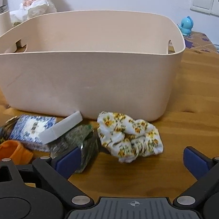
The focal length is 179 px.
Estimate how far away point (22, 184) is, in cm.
5.9
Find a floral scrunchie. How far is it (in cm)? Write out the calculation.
Position in the image: (130, 137)
Endpoints: (123, 114), (136, 159)
Size in pixels = sqrt((136 - 123)^2 + (159 - 114)^2) = 47 px
Physical size: about 5.6 cm
Distance from the camera = focal length * physical size / size in pixels = 179 * 5.6 / 47 = 21.3 cm
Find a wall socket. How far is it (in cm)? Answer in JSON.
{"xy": [212, 1], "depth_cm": 53.9}
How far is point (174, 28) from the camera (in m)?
0.273
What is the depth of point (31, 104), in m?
0.236
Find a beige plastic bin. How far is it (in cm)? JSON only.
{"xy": [87, 73], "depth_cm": 18.9}
